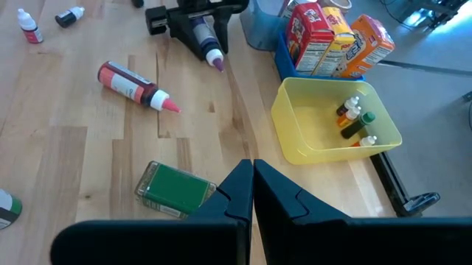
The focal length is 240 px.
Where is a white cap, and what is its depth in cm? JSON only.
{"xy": [161, 96], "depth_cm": 33.0}
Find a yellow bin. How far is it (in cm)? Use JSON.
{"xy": [310, 98], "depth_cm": 42.0}
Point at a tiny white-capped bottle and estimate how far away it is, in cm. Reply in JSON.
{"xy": [26, 22], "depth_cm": 32.4}
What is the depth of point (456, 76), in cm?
250.5
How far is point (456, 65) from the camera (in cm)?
262.7
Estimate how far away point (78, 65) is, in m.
0.35
